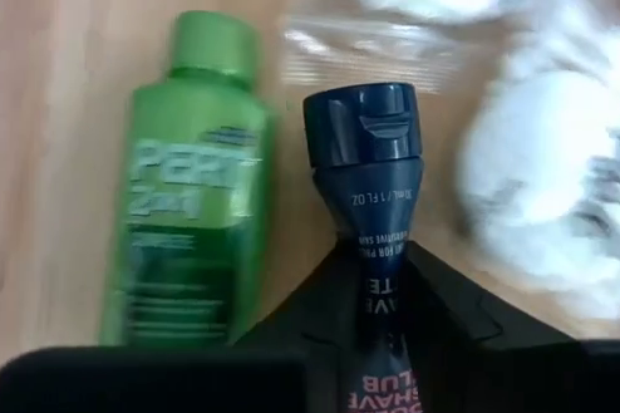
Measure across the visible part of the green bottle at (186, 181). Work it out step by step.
True size ≈ 3.2 cm
Edges: (123, 173), (268, 192)
Size in the image = sqrt((268 - 123)^2 + (192 - 173)^2) = 146 px
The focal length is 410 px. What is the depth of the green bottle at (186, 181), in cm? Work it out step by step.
Depth = focal length * true size / size in the image = 410 * 3.2 / 146 = 9.0 cm
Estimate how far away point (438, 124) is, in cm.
12.6
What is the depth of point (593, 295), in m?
0.11
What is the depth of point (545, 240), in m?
0.11
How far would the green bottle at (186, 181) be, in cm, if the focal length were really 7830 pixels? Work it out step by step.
Depth = focal length * true size / size in the image = 7830 * 3.2 / 146 = 171.6 cm
